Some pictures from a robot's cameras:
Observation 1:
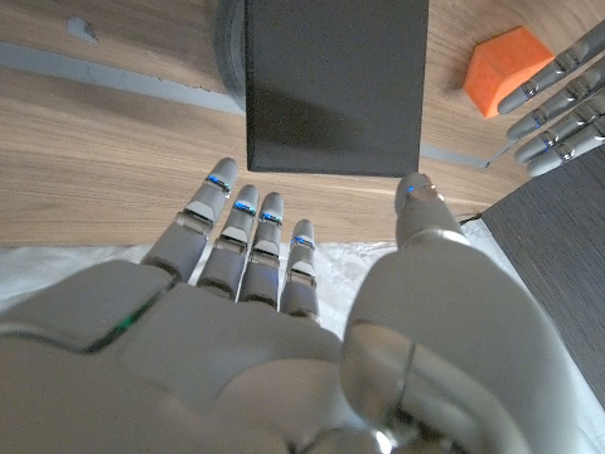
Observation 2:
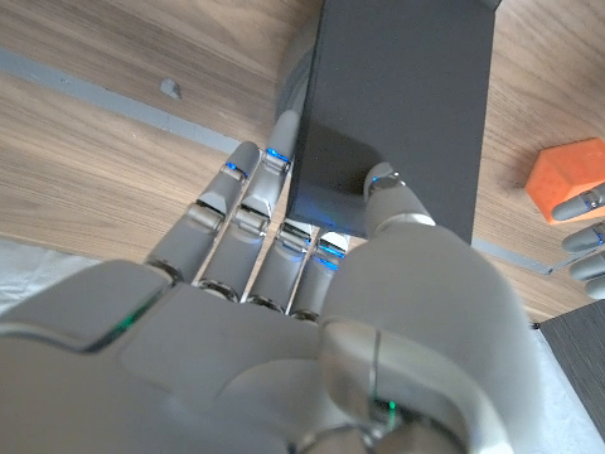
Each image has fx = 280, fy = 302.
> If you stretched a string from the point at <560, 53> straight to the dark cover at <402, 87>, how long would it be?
Looks like 18.9cm.
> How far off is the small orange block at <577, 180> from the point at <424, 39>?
That's roughly 22.8cm.
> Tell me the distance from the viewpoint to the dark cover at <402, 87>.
Around 14.7cm.
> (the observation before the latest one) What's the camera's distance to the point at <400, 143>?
Roughly 18.6cm from the viewpoint.
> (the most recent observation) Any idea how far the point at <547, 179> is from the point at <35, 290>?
Best guess: 61.0cm.
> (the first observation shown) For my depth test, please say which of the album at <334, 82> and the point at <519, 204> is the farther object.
I think the point at <519, 204>.
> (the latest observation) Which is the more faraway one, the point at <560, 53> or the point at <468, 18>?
I think the point at <560, 53>.
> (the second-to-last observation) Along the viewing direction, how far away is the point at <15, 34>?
I'd estimate 20.0cm.
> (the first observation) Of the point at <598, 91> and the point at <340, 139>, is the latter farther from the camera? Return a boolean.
False
